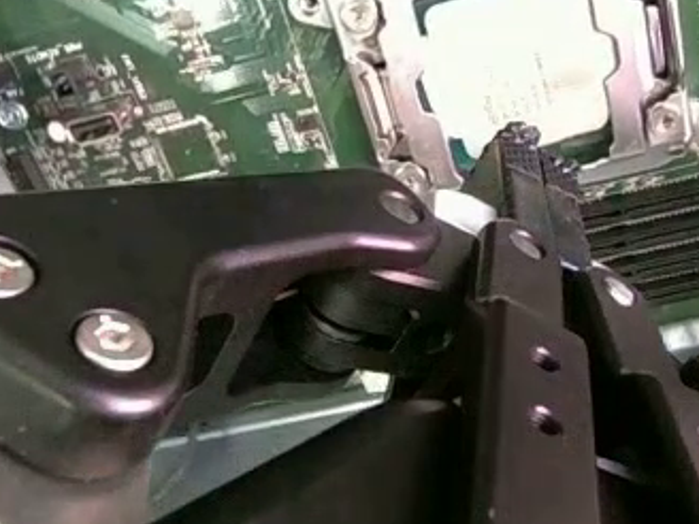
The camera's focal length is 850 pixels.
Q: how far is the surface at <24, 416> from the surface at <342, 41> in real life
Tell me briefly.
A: The distance is about 15.9 centimeters.
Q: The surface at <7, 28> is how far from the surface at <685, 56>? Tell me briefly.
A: Roughly 17.5 centimeters.
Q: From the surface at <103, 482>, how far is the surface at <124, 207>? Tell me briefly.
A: approx 2.9 centimeters
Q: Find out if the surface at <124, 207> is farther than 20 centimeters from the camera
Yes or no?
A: No.
